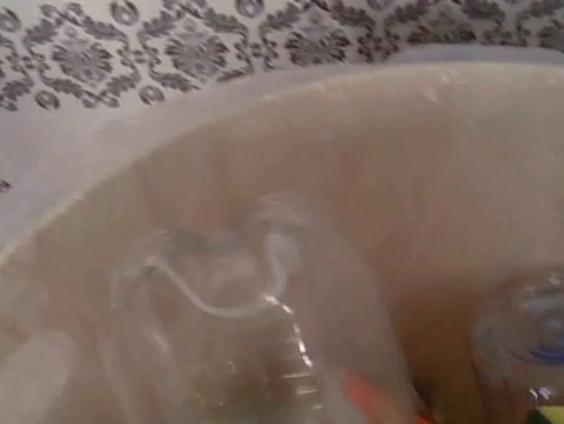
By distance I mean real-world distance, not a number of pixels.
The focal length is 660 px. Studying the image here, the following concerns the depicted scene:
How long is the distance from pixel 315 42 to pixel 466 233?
141 millimetres

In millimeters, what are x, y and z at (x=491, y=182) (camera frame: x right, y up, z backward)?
(61, 9, -195)

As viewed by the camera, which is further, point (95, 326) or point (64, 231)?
point (95, 326)

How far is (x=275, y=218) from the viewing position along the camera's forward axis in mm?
196

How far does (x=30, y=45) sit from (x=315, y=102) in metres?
0.21

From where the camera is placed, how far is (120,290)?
179mm

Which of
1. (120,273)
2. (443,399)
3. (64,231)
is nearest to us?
(64,231)

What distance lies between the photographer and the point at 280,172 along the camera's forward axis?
182mm

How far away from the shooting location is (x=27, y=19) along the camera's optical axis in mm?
307

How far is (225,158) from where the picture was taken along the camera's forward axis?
0.17m

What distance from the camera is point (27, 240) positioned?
5.86 inches

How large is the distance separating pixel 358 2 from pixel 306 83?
142 millimetres

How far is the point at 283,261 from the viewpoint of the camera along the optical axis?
0.693ft

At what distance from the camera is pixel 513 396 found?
0.20 m

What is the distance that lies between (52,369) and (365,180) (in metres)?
0.10

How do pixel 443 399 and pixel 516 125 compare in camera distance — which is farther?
pixel 443 399

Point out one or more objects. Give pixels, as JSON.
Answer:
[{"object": "blue-label bottle", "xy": [265, 403]}]

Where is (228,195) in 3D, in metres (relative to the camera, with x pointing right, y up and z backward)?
(-0.015, 0.005, -0.183)
